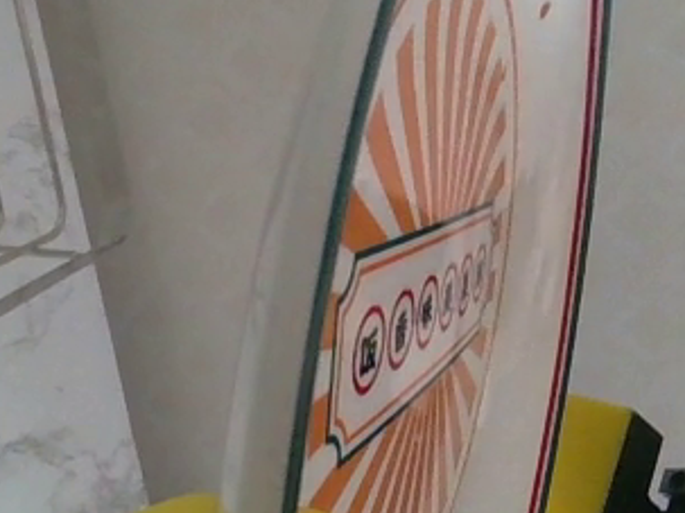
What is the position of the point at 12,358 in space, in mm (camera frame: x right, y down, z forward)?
(-183, 56, 472)

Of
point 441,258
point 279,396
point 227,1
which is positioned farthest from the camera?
point 227,1

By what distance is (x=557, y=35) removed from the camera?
0.160m

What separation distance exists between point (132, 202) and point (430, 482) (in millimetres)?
494

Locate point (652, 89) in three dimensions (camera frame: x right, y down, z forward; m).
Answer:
(0.175, -0.095, 0.531)

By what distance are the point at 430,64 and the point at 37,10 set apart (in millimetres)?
487

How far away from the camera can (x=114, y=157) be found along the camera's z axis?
1.989 feet

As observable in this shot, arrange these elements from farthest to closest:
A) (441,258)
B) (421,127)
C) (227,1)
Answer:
(227,1) → (441,258) → (421,127)

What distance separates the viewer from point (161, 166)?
604 millimetres

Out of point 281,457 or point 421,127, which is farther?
point 421,127

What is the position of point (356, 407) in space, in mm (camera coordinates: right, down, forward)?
(1, 19, 109)

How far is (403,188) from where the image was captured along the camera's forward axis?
0.366 feet

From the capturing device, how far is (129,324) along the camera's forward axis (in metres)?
0.624

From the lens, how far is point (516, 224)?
175 millimetres

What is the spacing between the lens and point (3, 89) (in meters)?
0.492

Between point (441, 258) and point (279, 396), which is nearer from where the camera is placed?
point (279, 396)

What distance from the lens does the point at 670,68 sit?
0.527 m

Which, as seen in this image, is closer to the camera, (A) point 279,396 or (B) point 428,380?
(A) point 279,396

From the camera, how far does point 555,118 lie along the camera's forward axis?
0.575 ft

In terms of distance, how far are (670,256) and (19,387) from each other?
1.270ft

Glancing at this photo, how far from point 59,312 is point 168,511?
46.4 cm

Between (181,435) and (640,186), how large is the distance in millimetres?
357

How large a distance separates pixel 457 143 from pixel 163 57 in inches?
19.26
